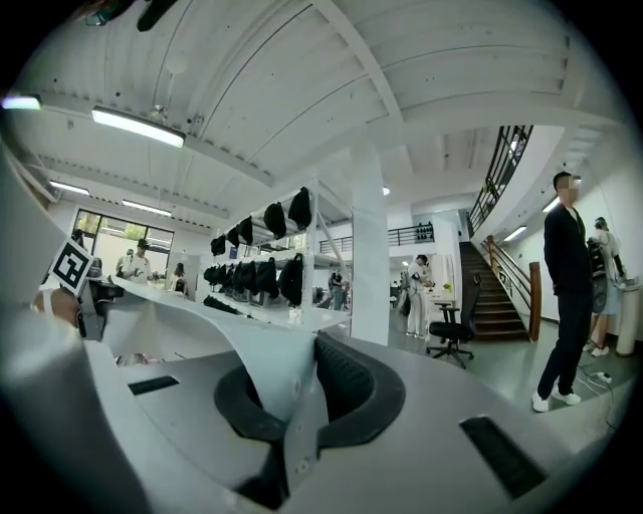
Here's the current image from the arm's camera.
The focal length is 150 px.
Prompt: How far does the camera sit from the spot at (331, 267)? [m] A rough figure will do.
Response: ~1.4 m.

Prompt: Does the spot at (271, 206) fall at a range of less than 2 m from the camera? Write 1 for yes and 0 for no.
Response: 1

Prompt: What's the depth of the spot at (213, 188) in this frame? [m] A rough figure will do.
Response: ~2.3 m.

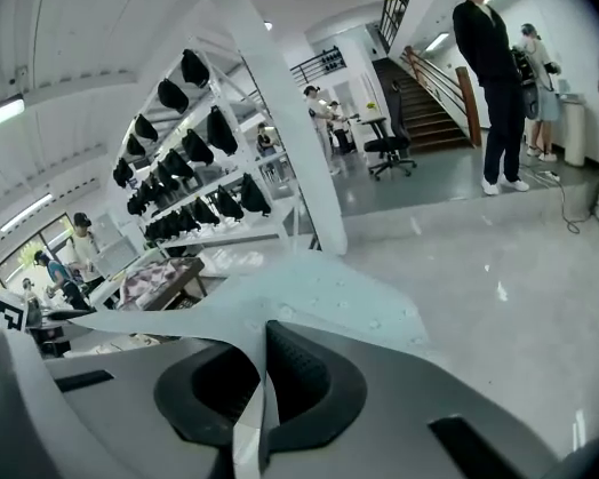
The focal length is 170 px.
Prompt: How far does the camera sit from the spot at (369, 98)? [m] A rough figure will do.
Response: ~2.4 m.

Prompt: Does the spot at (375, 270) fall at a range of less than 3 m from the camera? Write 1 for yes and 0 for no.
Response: 1

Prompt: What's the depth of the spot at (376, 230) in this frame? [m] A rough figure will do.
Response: ~1.6 m.

